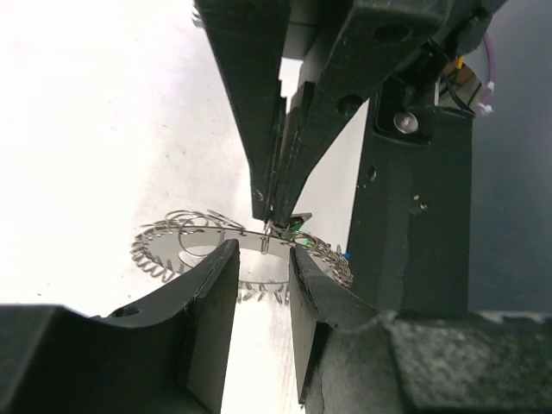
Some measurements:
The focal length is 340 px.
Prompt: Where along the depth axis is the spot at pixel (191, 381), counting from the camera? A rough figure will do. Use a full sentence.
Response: The distance between the lens and the spot at pixel (191, 381) is 70 millimetres.

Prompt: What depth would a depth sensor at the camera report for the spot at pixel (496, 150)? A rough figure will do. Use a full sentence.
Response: By my estimate, the spot at pixel (496, 150) is 414 millimetres from the camera.

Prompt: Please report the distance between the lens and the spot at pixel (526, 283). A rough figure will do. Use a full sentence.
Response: The distance from the camera to the spot at pixel (526, 283) is 362 millimetres.

